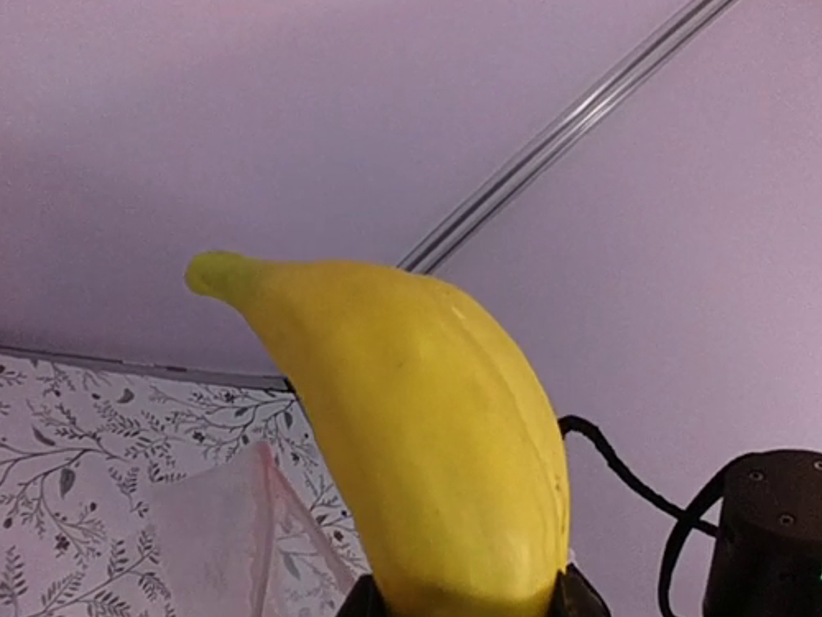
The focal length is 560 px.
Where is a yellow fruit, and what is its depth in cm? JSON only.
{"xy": [429, 413], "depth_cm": 7.8}
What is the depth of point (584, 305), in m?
0.662
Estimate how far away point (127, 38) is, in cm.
30.2
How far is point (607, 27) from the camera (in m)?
0.585
